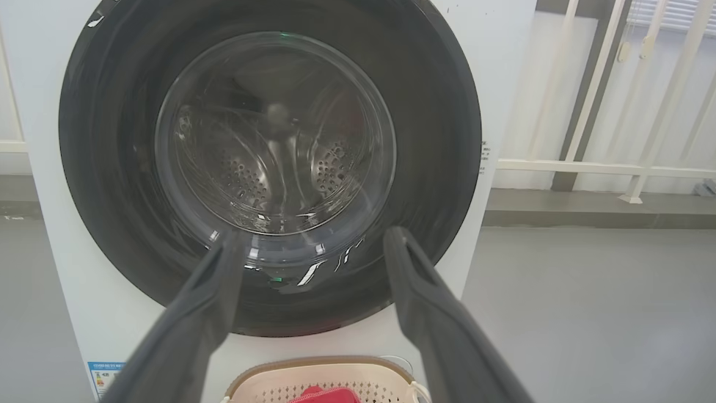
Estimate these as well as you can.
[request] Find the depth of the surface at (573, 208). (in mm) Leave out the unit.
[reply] 1578
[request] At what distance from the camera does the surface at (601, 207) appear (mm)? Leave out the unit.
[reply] 1615
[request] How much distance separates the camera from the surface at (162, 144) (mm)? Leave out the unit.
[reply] 399
